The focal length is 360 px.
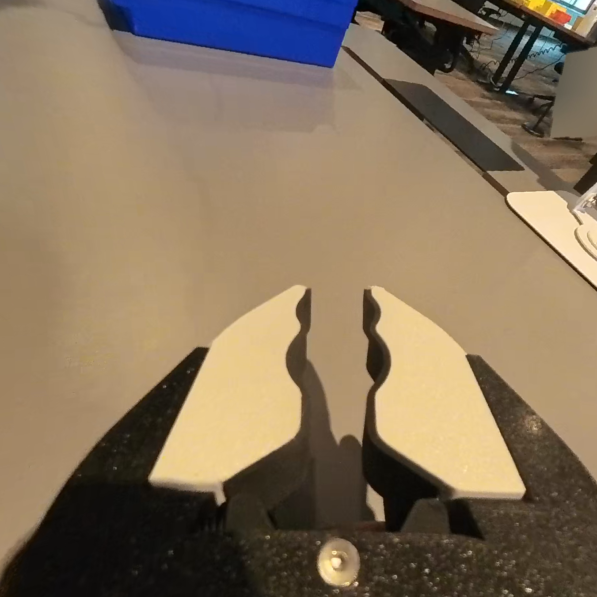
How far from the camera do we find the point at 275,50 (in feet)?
1.62

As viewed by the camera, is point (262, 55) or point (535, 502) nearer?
point (535, 502)

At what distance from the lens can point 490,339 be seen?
24.4 cm

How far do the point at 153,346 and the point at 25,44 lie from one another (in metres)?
0.34

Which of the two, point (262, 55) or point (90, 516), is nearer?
point (90, 516)

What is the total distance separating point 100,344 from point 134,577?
0.15 meters

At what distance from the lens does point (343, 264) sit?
261 mm

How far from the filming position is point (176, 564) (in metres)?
0.05

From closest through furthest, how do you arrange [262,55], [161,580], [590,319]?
[161,580]
[590,319]
[262,55]

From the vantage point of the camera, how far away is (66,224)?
0.23 metres

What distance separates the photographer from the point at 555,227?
0.38 m

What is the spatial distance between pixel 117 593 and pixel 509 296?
0.31m

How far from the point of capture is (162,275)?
0.22m

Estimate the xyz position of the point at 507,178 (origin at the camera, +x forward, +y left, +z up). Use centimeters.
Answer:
(44.3, -27.5, 15.6)

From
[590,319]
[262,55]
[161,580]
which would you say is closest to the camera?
[161,580]

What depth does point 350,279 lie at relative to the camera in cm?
25.3

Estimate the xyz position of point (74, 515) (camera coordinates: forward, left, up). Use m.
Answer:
(0.060, 0.035, -0.035)

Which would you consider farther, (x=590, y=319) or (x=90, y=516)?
(x=590, y=319)

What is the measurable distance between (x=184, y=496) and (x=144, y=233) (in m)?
0.21

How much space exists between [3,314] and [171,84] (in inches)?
11.54

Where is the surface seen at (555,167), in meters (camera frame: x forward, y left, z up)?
(2.970, -2.299, 1.164)

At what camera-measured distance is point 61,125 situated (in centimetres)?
29.1

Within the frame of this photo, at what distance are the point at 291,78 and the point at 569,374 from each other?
18.03 inches
